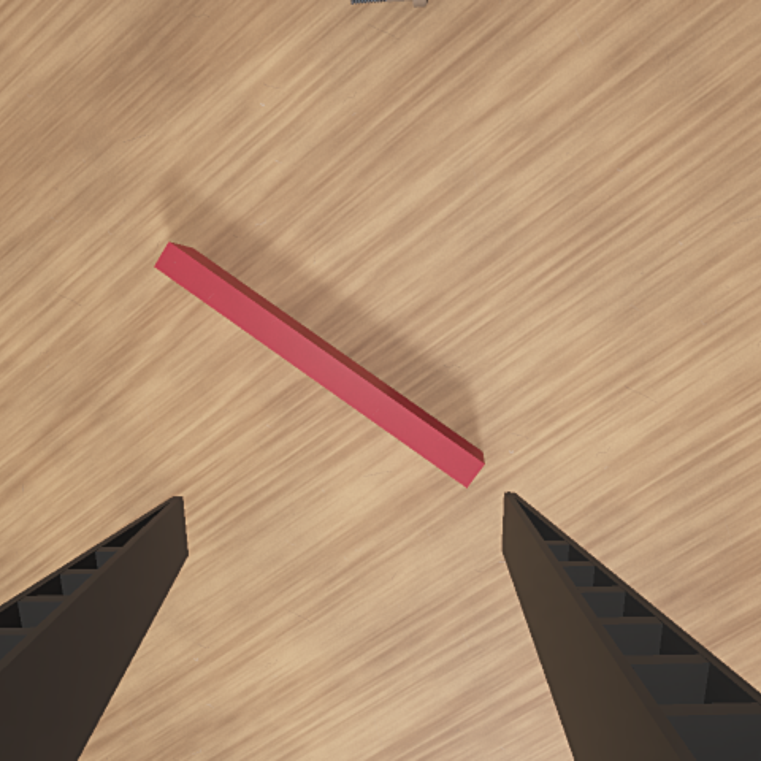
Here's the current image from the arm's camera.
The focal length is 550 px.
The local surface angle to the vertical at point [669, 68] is 90 deg.
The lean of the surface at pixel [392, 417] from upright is 90 deg.
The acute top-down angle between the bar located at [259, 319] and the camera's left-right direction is 34 deg.
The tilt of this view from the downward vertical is 10 deg.
